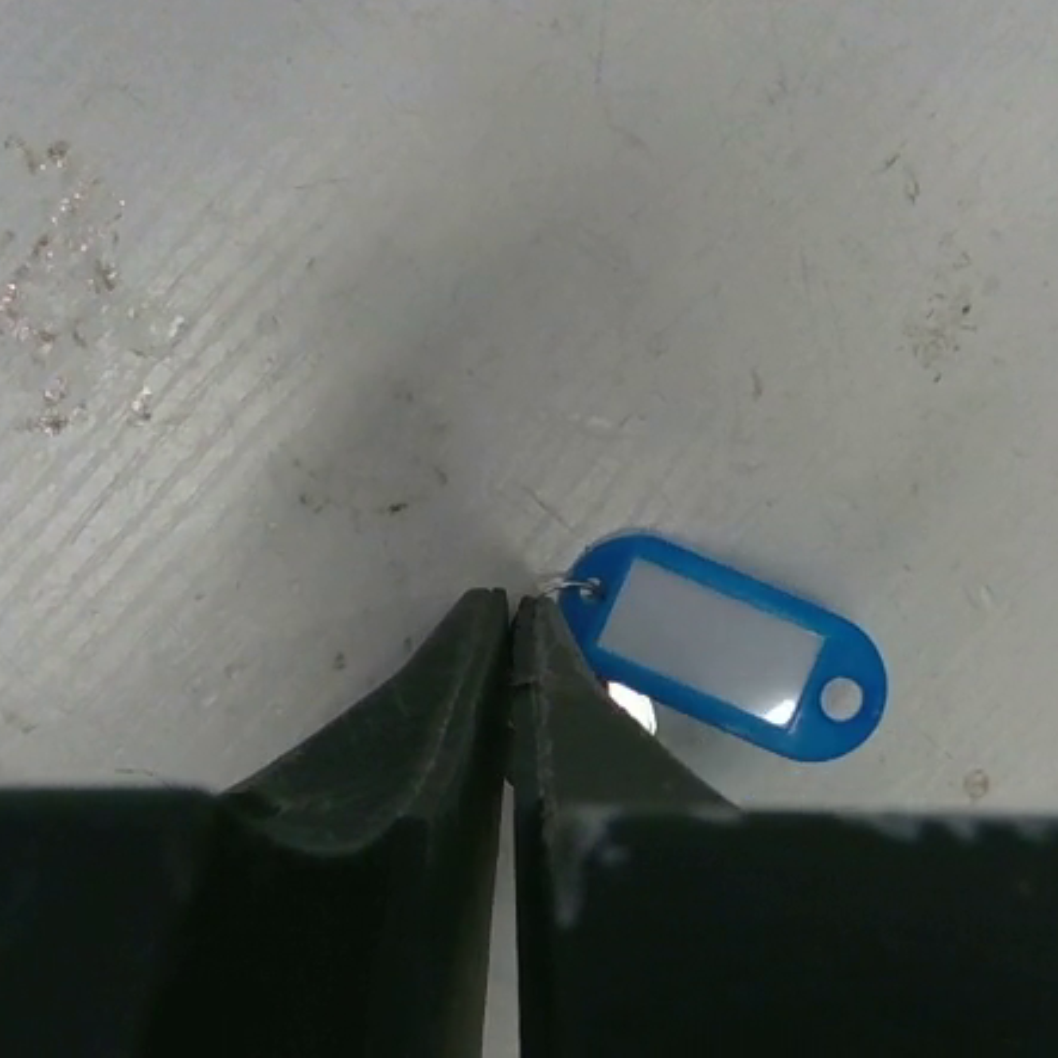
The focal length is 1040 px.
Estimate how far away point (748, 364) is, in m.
0.153
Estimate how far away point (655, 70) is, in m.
0.144
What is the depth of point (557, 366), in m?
0.148
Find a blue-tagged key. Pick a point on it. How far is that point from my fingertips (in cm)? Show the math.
Where the fingertips would meet: at (512, 615), depth ≈ 14.9 cm
Blue-tagged key: at (705, 638), depth ≈ 15.8 cm
Forward = object depth - fingertip depth = 15.8 - 14.9 = 0.9 cm
Right of the fingertips ≈ 2.9 cm
Down from the fingertips ≈ 0.5 cm
Straight-line distance = sqrt(forward^2 + right^2 + down^2) = sqrt(0.9^2 + 2.9^2 + 0.5^2) = 3.1 cm
